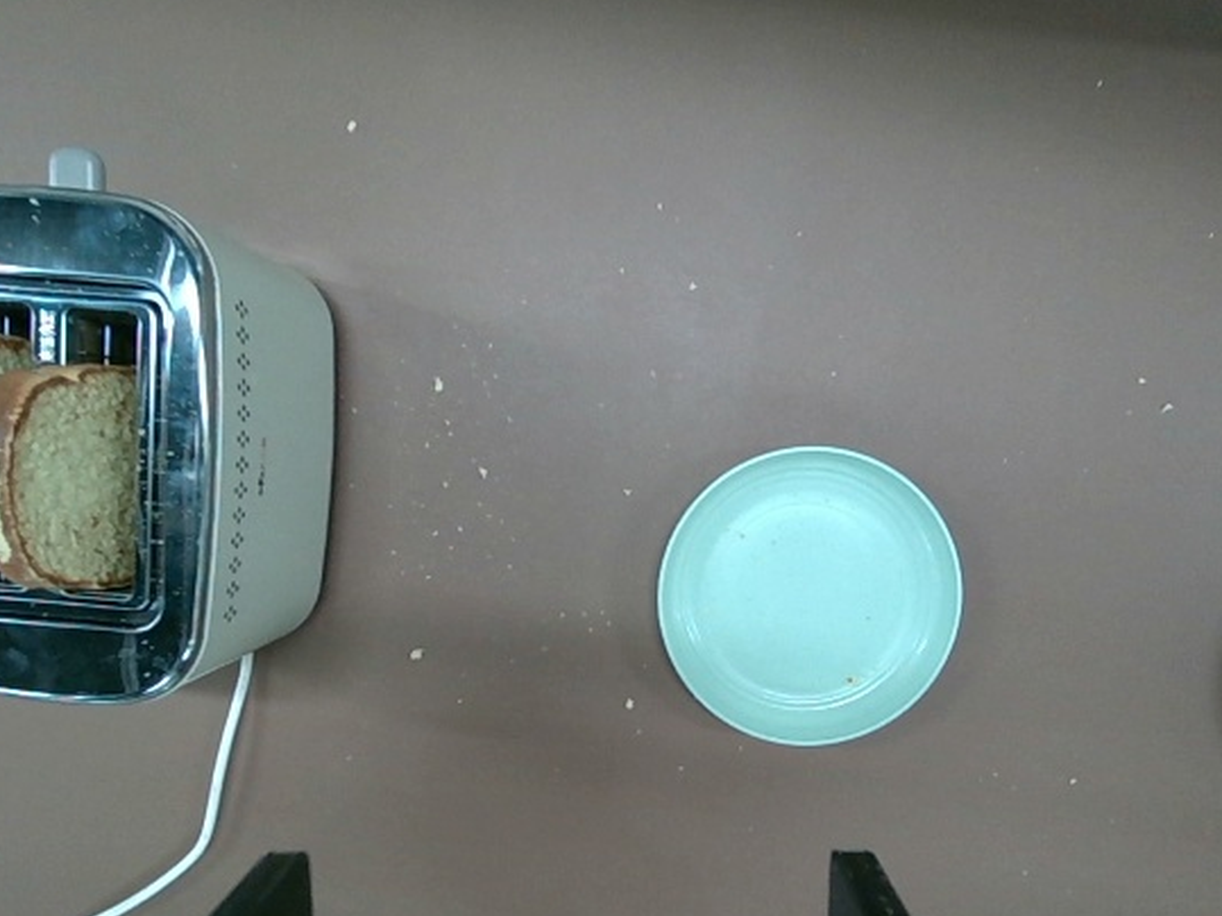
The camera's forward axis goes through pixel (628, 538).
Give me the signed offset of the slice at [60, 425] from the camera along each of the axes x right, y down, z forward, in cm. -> [-25.7, -5.1, 39.4]
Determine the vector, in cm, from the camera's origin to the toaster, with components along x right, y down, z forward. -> [-26.2, -12.7, 40.8]
